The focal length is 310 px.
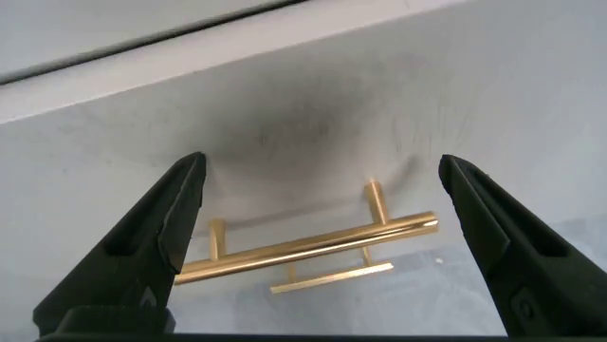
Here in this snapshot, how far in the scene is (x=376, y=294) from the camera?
579 millimetres

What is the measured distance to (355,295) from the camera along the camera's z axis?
1.920 feet

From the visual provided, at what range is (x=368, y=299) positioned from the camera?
57.8 centimetres

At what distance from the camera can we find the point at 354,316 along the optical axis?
0.572 m

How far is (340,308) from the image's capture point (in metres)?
0.583

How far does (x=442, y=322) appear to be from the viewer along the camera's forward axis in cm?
53.9

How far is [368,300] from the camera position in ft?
1.895
